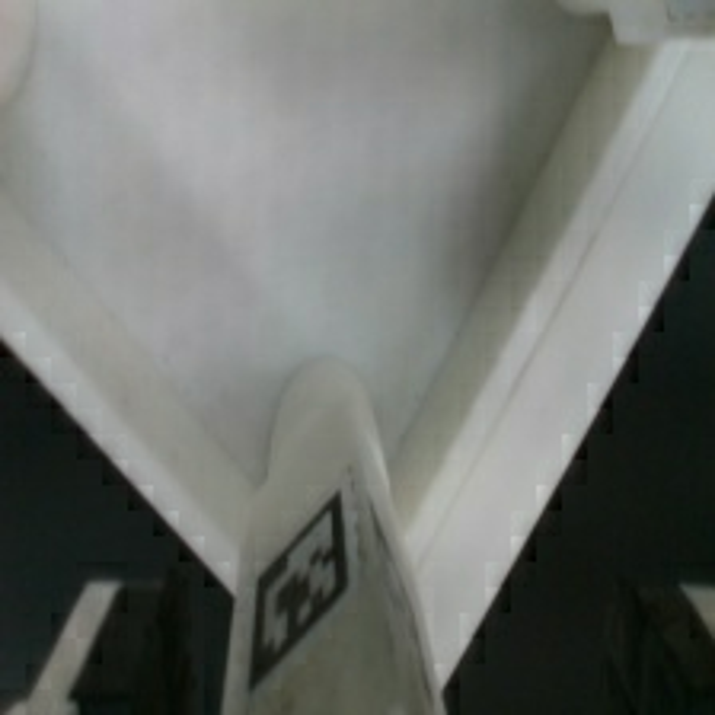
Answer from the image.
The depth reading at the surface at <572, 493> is 171 mm.
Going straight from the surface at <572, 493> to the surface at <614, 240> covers 61 mm.
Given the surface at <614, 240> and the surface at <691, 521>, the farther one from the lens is the surface at <691, 521>.
